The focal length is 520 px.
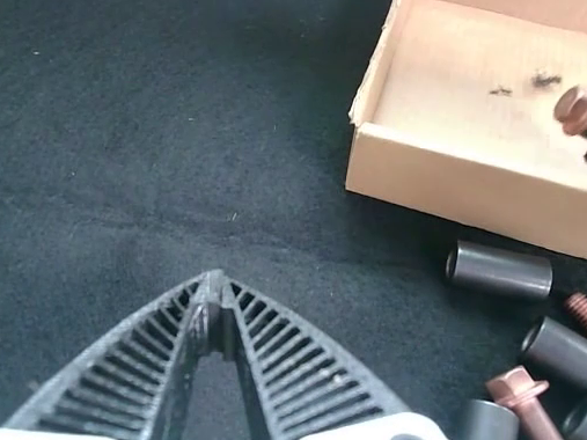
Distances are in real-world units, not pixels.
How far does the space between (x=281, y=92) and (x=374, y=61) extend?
0.055m

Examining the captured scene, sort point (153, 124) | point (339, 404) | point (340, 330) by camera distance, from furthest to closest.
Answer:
1. point (153, 124)
2. point (340, 330)
3. point (339, 404)

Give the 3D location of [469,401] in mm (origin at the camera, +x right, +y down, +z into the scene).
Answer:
(57, 59, 175)

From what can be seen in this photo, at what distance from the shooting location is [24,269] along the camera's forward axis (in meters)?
0.191

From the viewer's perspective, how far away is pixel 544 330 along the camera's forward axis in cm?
18.2

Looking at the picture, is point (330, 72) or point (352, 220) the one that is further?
point (330, 72)

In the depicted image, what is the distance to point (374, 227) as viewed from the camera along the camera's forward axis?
21.3 centimetres

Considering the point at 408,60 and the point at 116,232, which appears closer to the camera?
the point at 116,232

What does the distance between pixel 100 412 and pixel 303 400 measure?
33 mm

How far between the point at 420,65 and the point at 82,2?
0.180 m

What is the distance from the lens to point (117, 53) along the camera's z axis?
0.831ft

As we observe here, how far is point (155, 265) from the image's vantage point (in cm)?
19.6

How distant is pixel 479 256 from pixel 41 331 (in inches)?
6.24

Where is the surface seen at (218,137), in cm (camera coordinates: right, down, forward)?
(-3.4, -3.7, 23.1)

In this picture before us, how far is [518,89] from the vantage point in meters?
0.260

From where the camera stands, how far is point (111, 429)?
81mm

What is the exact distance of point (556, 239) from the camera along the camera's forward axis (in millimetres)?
208
